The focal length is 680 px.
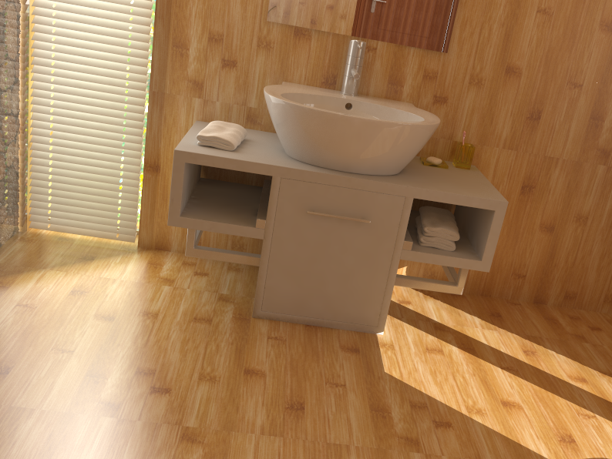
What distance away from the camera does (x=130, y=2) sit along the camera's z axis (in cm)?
258

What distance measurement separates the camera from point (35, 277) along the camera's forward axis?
8.20ft

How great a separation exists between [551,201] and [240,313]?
1.39m

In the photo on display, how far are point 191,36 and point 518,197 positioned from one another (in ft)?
4.79

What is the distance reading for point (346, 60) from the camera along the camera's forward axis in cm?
264

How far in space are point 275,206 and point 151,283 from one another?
2.04 feet

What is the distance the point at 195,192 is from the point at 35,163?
69 centimetres

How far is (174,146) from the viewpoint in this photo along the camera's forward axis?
2.76 m

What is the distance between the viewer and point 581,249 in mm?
2911

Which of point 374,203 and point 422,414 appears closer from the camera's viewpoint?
point 422,414

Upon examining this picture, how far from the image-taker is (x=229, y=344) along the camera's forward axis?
2.26m

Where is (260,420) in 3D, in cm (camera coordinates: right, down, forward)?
(-13, 53, 190)

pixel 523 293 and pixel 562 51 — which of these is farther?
pixel 523 293

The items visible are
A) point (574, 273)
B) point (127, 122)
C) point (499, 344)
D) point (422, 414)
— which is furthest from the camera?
point (574, 273)

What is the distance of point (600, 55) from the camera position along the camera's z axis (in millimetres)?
2637

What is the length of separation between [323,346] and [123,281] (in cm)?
80

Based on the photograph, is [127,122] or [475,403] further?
[127,122]

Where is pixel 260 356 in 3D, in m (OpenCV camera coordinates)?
(-0.15, 0.41, 2.22)

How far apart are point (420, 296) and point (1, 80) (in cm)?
178

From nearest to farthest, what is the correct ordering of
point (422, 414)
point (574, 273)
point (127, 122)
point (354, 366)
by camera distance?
point (422, 414) → point (354, 366) → point (127, 122) → point (574, 273)

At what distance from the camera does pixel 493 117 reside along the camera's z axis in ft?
8.92

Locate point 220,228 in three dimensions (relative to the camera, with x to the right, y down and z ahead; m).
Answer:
(-0.29, 0.00, 2.35)

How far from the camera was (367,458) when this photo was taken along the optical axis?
5.93ft
